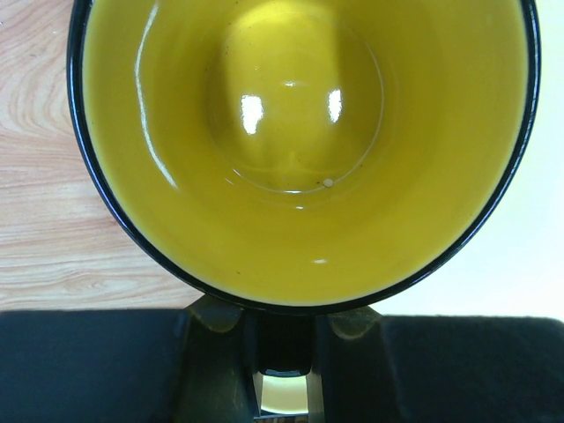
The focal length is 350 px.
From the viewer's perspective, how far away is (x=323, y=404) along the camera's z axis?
0.148 feet

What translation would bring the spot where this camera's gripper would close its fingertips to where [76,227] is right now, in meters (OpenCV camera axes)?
(-0.101, -0.012, 0.015)

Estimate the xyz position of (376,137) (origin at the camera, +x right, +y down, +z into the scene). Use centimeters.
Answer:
(3.6, -3.1, 13.9)

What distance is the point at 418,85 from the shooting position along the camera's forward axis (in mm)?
108

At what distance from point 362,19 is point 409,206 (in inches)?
2.88

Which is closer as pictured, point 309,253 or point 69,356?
point 69,356

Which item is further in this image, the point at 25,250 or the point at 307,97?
the point at 25,250

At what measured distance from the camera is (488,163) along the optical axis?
0.081 meters

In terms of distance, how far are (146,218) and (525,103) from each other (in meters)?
0.088

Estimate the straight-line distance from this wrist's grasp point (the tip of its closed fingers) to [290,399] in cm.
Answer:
8.3

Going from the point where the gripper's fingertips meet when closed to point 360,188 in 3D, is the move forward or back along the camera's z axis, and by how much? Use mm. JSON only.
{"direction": "back", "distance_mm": 23}

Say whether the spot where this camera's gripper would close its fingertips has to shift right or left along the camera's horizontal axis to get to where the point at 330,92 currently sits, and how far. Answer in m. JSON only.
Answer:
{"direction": "right", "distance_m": 0.018}

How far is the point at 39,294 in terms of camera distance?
0.175m

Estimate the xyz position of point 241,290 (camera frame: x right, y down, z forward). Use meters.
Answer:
(-0.011, 0.018, 0.080)

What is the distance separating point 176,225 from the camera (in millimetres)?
85

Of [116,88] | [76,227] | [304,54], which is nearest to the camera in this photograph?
[116,88]

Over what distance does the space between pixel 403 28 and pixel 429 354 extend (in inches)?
4.04

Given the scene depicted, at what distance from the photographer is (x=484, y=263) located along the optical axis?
169 millimetres

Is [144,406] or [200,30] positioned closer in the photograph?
[144,406]

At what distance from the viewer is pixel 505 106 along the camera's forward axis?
78 mm

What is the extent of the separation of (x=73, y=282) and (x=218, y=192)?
0.112 metres

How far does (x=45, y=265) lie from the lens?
0.170 m

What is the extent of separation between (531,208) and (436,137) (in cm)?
9.6

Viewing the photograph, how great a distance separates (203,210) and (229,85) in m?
0.063

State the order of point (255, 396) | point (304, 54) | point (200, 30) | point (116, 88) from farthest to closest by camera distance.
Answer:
point (304, 54), point (200, 30), point (116, 88), point (255, 396)

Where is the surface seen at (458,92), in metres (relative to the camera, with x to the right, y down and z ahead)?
(0.045, -0.032, 0.090)

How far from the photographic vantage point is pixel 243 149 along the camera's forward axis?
0.471 ft
